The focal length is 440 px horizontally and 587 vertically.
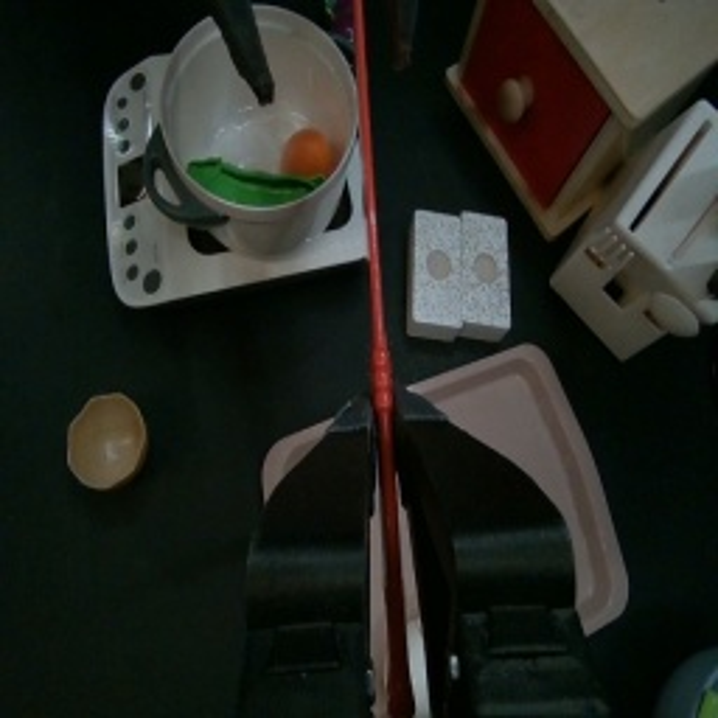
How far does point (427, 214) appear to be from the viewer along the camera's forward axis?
0.32 meters

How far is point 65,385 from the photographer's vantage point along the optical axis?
0.895ft

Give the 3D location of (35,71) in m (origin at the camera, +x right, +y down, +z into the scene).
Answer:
(-0.249, -0.163, 0.333)

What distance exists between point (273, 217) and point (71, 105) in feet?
0.68

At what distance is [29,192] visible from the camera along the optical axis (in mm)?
306

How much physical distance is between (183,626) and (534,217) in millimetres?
319

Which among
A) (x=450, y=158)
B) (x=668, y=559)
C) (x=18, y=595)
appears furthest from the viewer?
(x=450, y=158)

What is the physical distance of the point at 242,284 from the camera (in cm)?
28.3

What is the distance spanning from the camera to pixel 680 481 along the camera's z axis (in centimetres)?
30.6

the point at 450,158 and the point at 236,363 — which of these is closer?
the point at 236,363

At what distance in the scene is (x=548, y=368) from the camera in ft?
1.01

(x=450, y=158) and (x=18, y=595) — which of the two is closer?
(x=18, y=595)

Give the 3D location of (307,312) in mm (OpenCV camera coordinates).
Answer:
(-38, -23, 308)

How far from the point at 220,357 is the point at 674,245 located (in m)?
0.28

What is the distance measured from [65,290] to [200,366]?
0.10 metres

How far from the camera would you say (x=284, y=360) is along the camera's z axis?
0.30 meters

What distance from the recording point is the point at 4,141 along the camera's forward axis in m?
0.31

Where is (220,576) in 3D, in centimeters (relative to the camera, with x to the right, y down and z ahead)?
(-8.2, 9.6, 25.5)

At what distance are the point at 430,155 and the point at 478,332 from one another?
0.410 feet

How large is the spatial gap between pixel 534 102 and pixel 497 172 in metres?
0.06

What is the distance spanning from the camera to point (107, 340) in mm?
284

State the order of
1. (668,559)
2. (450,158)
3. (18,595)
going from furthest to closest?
(450,158), (668,559), (18,595)
